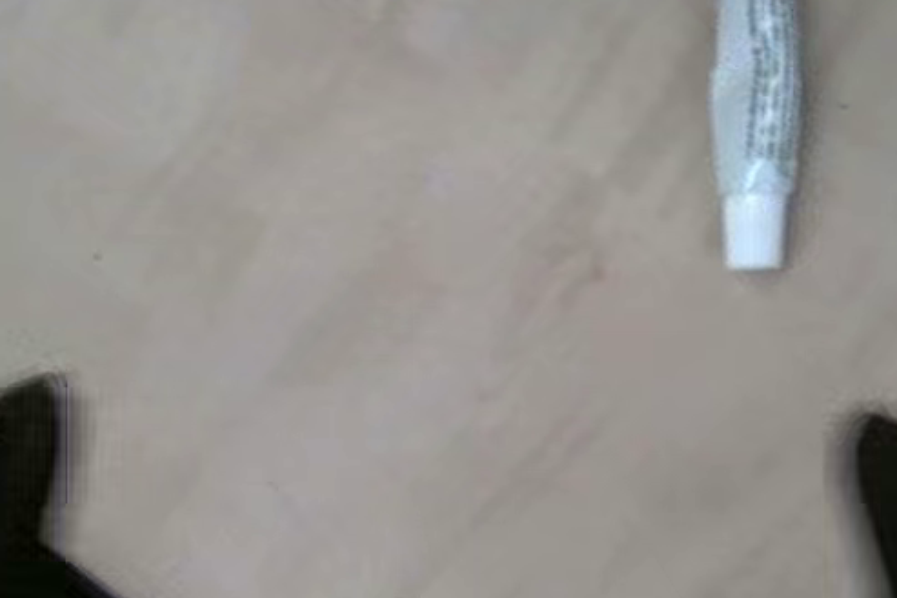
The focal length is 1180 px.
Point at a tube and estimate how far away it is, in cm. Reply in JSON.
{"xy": [757, 60], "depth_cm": 19.8}
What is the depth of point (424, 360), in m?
0.221
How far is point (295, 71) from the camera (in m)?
0.221
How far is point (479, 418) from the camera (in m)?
0.219
